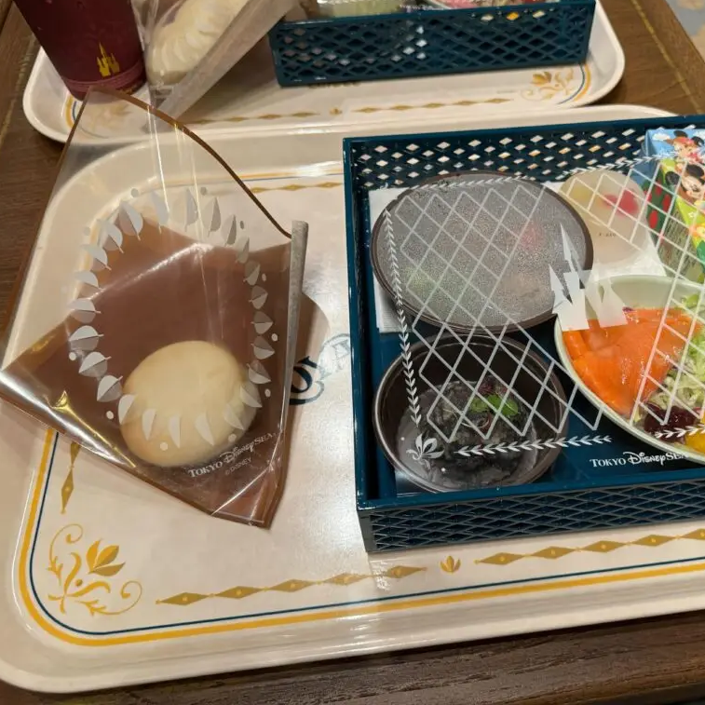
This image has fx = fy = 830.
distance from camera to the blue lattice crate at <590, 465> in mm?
382 mm
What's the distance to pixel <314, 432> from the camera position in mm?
413 mm
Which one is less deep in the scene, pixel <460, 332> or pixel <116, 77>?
Pixel <460, 332>
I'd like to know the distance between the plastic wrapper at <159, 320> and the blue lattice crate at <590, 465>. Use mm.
213 mm
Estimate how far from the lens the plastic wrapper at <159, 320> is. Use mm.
395 mm
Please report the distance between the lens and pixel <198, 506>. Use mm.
376 mm
